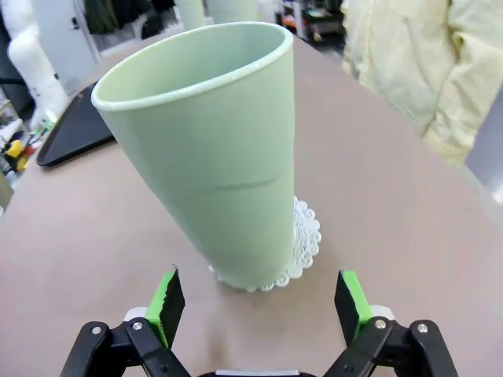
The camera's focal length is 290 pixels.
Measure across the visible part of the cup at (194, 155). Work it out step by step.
True size ≈ 7.1 cm
Opposite edges: (126, 155), (292, 155)
Size in pixels = 292 − 126 = 166 px
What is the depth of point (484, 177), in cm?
124.9
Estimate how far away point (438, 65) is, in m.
0.402
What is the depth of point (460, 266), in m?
0.173
